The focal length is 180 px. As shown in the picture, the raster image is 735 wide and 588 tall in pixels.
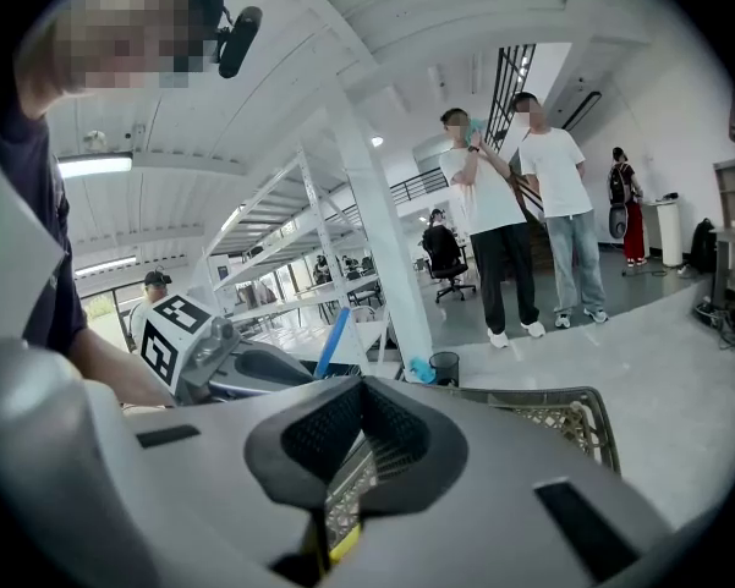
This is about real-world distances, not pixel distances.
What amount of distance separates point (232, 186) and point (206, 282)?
11.487 feet

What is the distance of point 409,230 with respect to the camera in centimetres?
663.6

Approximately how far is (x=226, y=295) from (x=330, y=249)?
5441 millimetres

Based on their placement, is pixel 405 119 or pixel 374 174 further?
pixel 405 119

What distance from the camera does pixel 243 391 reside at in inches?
5.79

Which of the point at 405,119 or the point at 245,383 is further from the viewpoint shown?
the point at 405,119

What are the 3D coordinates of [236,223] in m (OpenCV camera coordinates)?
(-1.163, -0.624, 1.377)

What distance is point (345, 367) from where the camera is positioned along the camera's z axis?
1.573 metres

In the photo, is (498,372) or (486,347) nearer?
(498,372)

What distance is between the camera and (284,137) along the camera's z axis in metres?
1.477

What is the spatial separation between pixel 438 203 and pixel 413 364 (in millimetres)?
6234

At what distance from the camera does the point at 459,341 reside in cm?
149.6

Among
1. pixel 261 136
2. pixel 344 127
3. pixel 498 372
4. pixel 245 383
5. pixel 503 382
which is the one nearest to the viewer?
pixel 245 383

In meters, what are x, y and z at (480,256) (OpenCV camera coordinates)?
(0.767, -0.255, 1.135)

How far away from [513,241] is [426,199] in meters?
6.065

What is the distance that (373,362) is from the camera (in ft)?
6.053

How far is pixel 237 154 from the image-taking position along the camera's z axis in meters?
1.637

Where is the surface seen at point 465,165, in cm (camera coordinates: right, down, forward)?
(62.8, -81.7, 95.6)

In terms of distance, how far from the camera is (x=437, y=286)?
3643 millimetres

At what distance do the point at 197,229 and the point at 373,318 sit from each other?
12.622ft

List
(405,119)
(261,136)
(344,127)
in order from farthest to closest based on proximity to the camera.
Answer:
(405,119), (261,136), (344,127)

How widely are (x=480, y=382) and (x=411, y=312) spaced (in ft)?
2.235

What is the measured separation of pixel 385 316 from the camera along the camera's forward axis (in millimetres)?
1507
